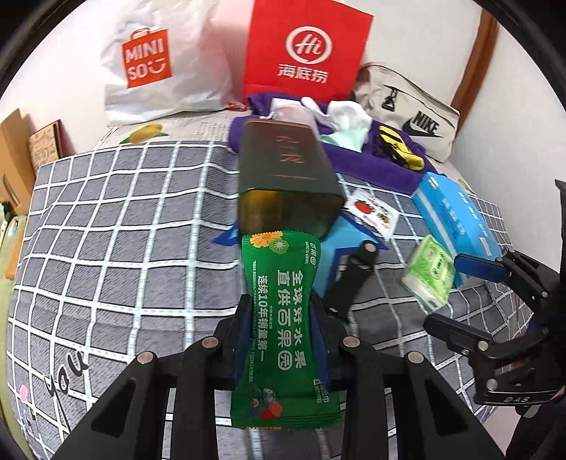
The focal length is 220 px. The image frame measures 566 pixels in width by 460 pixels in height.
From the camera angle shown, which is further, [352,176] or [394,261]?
[352,176]

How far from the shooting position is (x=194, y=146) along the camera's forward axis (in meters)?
0.231

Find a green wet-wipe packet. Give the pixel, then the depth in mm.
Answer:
[283,300], 116 mm

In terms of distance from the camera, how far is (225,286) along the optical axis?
156 mm

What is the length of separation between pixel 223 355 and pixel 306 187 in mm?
119

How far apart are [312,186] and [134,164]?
0.695ft

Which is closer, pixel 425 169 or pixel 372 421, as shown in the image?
pixel 372 421

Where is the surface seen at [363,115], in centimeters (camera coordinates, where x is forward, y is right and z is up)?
(26.6, 12.8, 19.7)

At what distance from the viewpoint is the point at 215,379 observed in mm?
64

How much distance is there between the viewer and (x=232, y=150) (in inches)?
9.68

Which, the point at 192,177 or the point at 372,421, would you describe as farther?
the point at 192,177

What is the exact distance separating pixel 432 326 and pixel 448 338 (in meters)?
0.016

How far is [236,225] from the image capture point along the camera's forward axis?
0.632 ft

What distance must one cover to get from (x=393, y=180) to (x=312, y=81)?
264 mm

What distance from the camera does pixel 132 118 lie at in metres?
0.283

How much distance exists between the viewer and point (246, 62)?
0.302m

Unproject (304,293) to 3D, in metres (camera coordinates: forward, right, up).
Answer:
(0.119, 0.014, -0.027)

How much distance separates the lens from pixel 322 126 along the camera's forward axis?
0.344 m

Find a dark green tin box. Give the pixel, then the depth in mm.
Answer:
(287, 177), 150 mm
